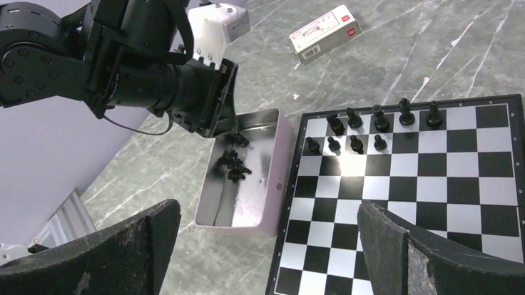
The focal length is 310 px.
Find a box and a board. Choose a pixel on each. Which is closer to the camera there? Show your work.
Box: at (334, 28), depth ≈ 52.3 cm
Board: at (447, 177), depth ≈ 35.5 cm
Comparison: 35.5 < 52.3
Closer: board
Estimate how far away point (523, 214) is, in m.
0.308
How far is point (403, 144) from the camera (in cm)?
39.6
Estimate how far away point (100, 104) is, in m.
0.288
